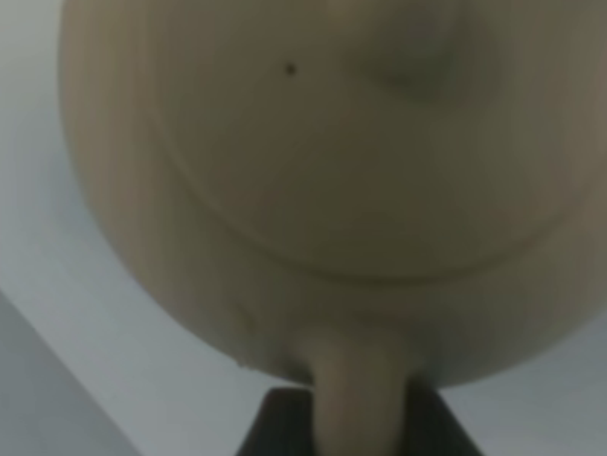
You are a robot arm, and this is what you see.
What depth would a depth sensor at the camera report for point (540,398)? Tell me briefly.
About 269 millimetres.

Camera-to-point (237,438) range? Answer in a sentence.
It's roughly 302 millimetres from the lens.

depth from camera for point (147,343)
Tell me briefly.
Estimated at 296 millimetres.

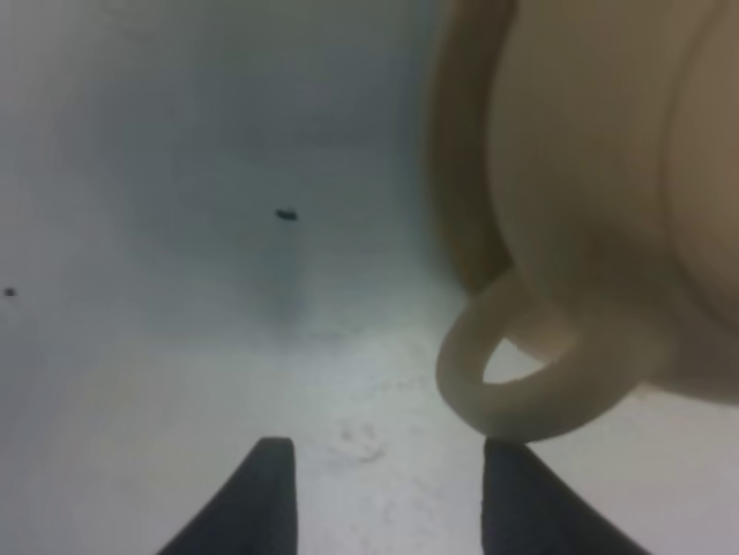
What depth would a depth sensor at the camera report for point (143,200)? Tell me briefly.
About 158 millimetres.

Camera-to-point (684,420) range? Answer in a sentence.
It's roughly 181 millimetres from the lens.

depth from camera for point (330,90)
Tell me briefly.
Estimated at 154 millimetres.

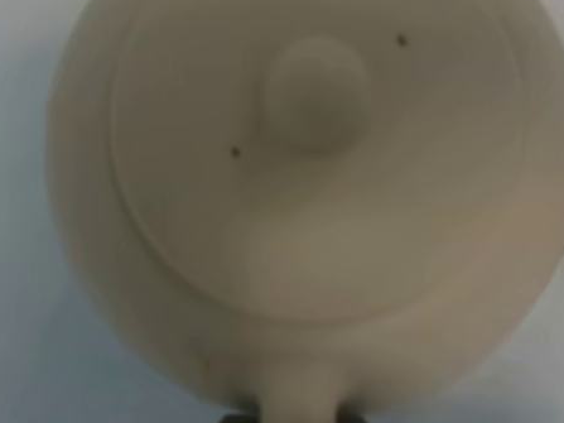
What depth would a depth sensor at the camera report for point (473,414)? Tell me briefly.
About 171 millimetres.

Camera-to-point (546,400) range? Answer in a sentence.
It's roughly 169 millimetres from the lens.

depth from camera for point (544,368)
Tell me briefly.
Estimated at 169 millimetres.

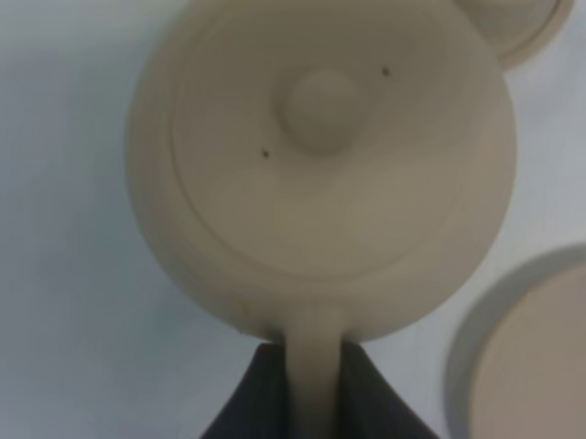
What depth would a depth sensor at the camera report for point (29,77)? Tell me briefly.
About 224 millimetres.

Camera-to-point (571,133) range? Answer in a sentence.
It's roughly 224 millimetres from the lens.

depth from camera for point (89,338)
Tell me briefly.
Estimated at 235 millimetres.

